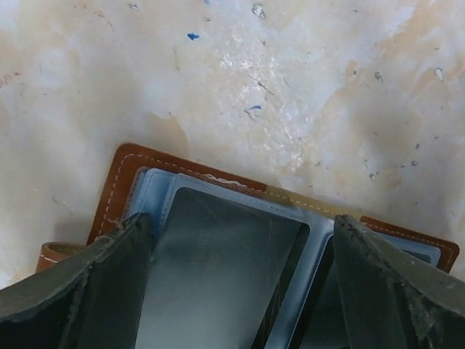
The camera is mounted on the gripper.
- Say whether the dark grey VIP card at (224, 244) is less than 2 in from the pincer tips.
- Yes.
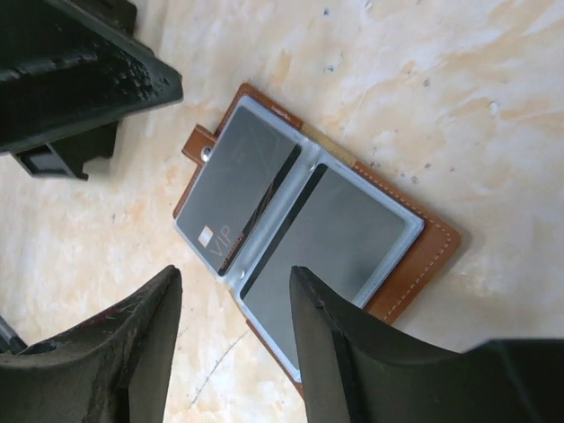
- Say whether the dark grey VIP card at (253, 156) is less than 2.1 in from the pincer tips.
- No.
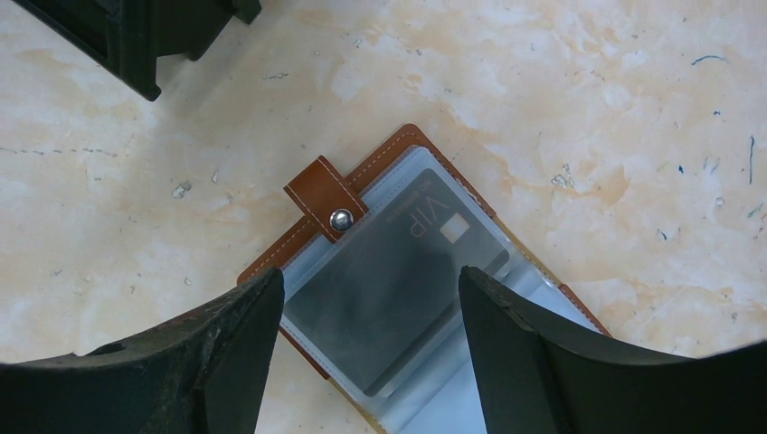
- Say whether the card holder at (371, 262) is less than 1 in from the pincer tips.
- Yes.
